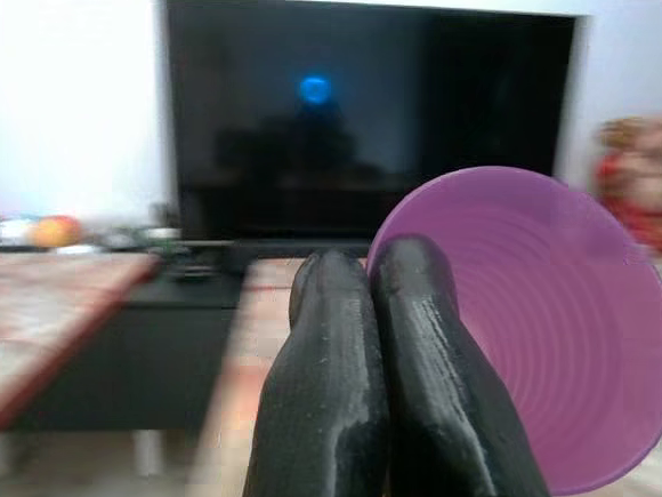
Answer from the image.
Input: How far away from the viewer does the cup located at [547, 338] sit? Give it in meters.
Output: The camera is 0.137 meters from the cup located at [547, 338].
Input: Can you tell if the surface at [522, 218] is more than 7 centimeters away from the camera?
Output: Yes.
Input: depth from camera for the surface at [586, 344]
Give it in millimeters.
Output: 127 millimeters, roughly.
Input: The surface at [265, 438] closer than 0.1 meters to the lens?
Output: Yes.
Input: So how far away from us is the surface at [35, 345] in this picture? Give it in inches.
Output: Somewhere near 20.1 inches.
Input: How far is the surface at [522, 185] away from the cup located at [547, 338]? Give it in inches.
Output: Best guess: 1.9 inches.
